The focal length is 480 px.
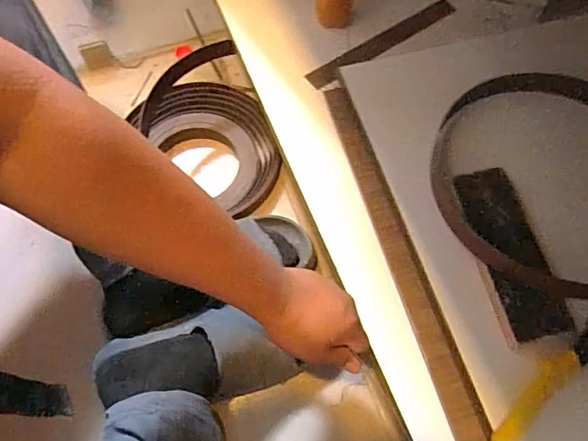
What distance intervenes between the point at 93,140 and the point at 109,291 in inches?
11.30

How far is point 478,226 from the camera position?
464 millimetres

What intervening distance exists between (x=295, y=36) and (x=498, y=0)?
291 millimetres

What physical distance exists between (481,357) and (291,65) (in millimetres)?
423

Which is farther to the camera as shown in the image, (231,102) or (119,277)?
(231,102)

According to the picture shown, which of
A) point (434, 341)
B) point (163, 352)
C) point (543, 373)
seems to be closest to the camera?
point (543, 373)

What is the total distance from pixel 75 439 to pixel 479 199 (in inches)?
23.52

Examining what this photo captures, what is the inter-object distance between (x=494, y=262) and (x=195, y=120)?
0.479m

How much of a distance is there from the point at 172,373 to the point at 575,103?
542 millimetres

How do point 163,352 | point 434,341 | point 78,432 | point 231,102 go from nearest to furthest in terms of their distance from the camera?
point 434,341, point 163,352, point 78,432, point 231,102

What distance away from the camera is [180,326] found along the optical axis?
1.812 ft

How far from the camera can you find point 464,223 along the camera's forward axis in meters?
0.468

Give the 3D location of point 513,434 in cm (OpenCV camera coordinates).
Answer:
(17.9, 17.5, 38.8)

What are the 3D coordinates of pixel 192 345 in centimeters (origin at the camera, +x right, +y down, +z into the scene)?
(-11.3, 13.8, 52.7)

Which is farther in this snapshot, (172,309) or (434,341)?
(172,309)

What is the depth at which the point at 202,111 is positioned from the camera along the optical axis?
73.0 cm

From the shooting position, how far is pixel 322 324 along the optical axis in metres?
0.429

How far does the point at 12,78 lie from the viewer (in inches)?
9.92

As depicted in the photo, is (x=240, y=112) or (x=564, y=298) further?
(x=240, y=112)

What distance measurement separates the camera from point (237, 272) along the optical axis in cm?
37.9

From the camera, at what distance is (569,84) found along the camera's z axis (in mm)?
533

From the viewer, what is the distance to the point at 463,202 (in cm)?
47.5

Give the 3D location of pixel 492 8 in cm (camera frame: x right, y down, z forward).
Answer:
(28.1, -29.9, 67.5)
